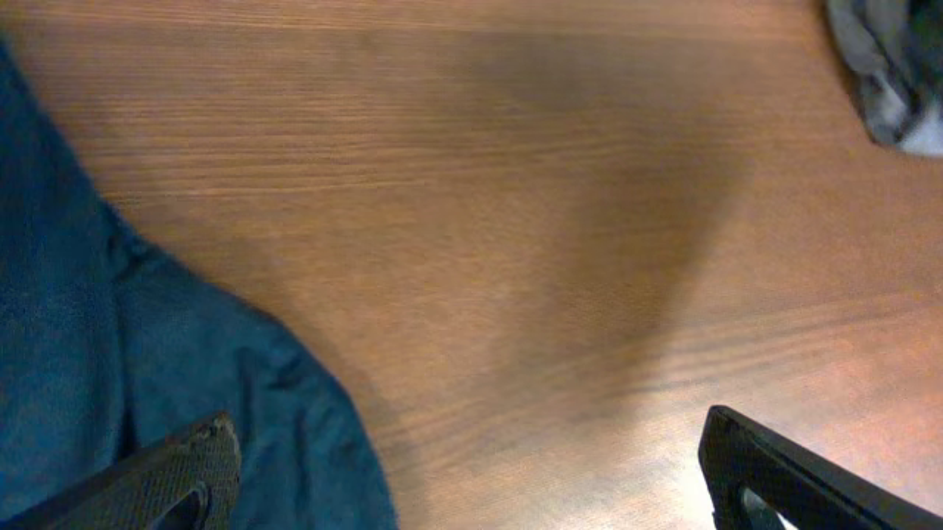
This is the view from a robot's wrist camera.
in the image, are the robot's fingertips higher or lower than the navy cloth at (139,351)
lower
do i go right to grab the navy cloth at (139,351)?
no
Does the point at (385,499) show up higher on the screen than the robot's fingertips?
no
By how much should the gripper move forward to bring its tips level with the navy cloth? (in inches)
4.3
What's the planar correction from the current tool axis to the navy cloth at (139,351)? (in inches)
left 6.1, then down 2.4
